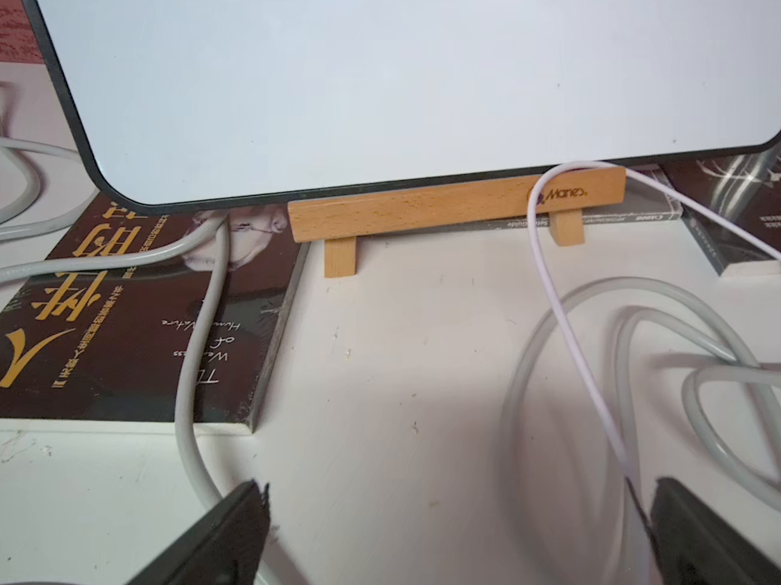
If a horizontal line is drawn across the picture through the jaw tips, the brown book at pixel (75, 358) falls above it.
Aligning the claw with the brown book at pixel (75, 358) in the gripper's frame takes 186 mm to the left and 35 mm down.
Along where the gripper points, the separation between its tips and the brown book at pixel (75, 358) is 95 mm.
